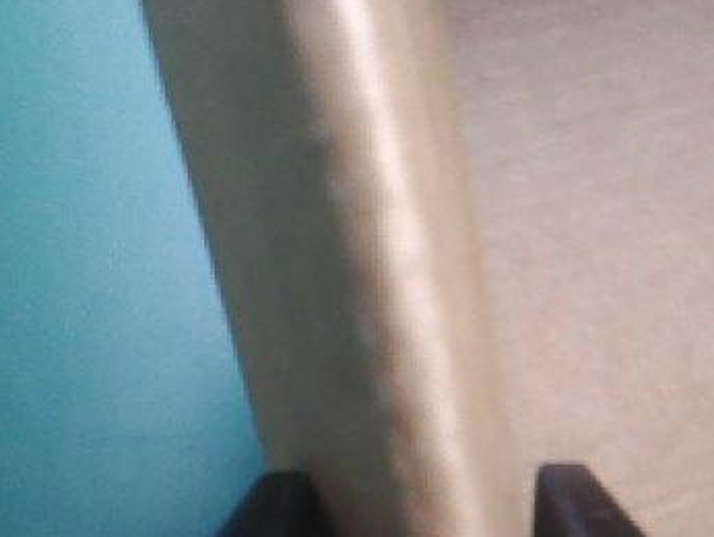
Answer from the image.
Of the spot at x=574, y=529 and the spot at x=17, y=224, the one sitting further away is the spot at x=17, y=224.
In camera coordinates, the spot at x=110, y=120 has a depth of 37 cm.
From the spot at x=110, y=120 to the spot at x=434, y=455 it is 31 cm.
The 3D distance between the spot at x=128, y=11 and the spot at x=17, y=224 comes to 9 cm.
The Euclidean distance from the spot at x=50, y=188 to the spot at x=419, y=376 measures 30 cm.
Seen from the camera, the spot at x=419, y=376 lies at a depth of 8 cm.
